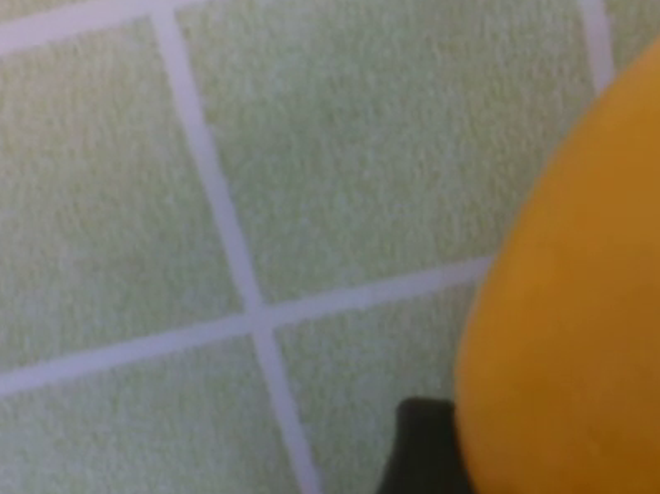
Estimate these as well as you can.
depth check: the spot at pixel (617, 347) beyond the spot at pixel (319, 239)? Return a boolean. false
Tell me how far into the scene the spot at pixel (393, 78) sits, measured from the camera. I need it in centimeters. 11.9 centimeters
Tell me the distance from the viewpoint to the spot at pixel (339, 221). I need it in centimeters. 12.2 centimeters
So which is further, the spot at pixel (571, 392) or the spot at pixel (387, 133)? the spot at pixel (387, 133)
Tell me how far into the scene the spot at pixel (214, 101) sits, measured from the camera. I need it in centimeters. 12.0 centimeters
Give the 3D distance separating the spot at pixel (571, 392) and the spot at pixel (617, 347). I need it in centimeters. 0.6 centimeters
